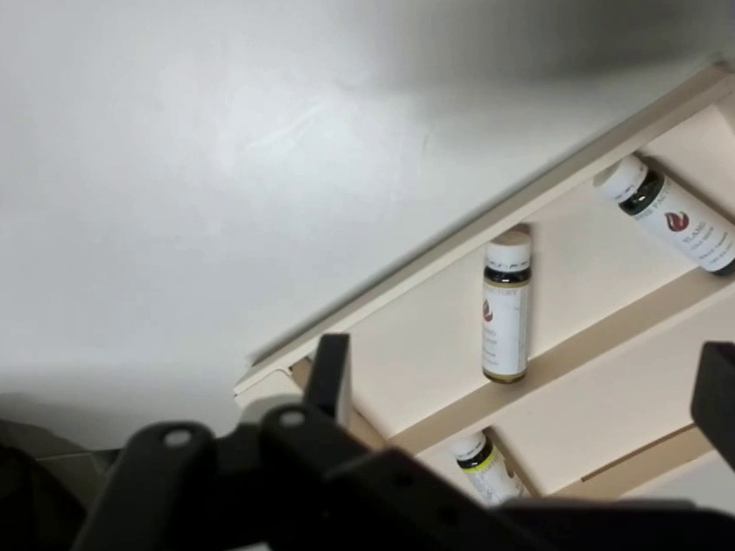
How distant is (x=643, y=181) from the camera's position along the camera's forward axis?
0.282 m

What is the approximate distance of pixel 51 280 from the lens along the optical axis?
362 mm

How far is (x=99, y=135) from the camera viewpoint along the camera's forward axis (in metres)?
0.324

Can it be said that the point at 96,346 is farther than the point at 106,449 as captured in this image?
No

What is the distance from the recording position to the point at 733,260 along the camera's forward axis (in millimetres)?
290

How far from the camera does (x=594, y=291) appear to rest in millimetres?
328

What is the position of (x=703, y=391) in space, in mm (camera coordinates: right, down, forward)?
(82, 28, 151)

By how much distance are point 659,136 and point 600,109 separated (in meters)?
0.030

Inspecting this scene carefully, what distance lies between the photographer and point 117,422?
399mm

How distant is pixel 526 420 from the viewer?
367mm

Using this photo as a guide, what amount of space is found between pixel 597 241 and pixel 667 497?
181 mm

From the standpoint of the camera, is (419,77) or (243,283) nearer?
(419,77)

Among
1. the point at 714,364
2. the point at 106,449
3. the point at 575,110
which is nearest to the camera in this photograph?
the point at 714,364

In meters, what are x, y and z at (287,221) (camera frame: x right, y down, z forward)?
(-0.040, -0.028, 0.332)

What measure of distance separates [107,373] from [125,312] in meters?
0.045

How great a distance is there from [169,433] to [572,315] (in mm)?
268

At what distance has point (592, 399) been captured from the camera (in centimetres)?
35.6

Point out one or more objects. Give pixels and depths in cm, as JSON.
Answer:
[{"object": "yellow-banded bottle", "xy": [491, 472], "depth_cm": 36.1}]
